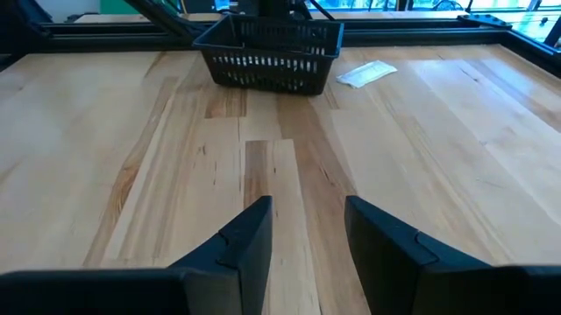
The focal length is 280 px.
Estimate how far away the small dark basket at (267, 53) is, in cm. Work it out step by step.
Physical size ≈ 14.4 cm
Edges: (200, 49), (333, 59)
Size in the image = √((333 - 200)² + (59 - 49)²) = 133 px
Distance = focal length × physical size / size in the image = 280 × 14.4 / 133 = 30.3 cm
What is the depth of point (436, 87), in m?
0.345
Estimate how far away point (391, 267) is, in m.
0.069
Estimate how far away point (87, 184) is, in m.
0.223
